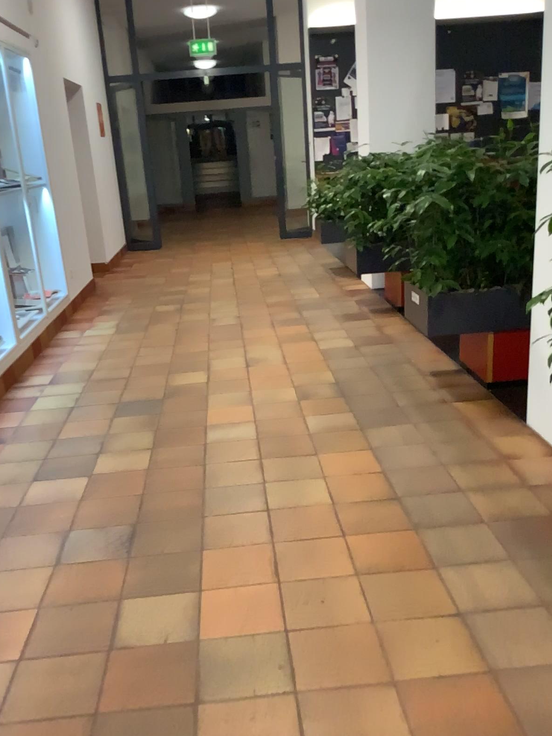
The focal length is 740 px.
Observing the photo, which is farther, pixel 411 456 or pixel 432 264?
pixel 432 264

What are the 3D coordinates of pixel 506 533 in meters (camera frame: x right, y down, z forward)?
(0.79, 0.57, 2.53)

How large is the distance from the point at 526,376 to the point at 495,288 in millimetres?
716

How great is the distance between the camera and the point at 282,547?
2.54 m

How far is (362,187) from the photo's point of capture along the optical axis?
162 inches

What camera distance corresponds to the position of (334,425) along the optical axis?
360 cm

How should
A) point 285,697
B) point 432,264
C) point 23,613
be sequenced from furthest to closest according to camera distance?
point 432,264 → point 23,613 → point 285,697

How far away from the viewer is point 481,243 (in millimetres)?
3672

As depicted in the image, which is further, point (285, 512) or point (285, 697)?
point (285, 512)

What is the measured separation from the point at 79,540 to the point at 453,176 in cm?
245

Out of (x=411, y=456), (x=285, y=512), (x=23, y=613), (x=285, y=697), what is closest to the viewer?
(x=285, y=697)

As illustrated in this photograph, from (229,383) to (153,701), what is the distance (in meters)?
2.56

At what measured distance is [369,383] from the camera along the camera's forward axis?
416cm

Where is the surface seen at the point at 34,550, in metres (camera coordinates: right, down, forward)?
(-0.86, 0.65, 2.61)

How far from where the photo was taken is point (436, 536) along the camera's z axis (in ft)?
8.33

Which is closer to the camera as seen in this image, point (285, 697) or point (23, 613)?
point (285, 697)

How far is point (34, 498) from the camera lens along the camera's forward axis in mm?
3030

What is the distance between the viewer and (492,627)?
2042 mm

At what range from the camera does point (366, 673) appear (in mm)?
1904

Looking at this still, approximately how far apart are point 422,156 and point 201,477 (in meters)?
2.05

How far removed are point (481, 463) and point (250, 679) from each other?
1546 millimetres

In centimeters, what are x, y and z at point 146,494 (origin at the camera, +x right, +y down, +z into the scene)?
(-53, 52, 299)

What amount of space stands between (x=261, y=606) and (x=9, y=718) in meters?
0.75
